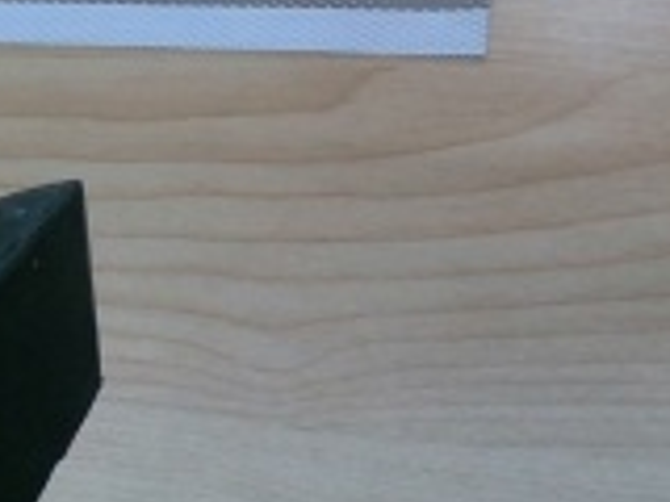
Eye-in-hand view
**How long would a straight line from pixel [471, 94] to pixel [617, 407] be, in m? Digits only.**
0.076

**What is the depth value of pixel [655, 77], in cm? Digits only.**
19.2

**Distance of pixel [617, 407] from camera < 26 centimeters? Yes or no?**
yes

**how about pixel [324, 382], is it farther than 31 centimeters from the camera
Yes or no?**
no

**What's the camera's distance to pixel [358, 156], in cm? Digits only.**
19.2

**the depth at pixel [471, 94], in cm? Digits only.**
19.7

